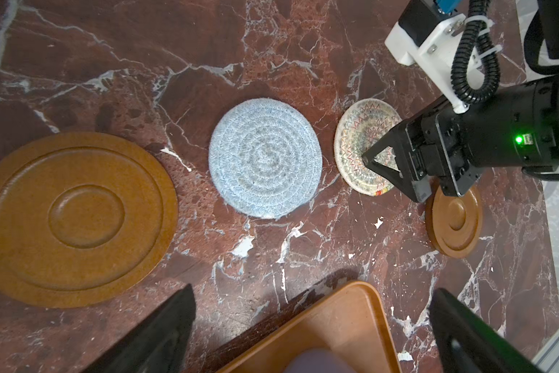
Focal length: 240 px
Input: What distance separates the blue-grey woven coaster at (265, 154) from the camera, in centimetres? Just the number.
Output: 22.6
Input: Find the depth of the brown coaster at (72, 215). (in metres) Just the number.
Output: 0.166
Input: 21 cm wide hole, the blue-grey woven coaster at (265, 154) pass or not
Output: yes
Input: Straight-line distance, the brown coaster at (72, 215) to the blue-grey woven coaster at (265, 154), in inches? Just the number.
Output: 5.5
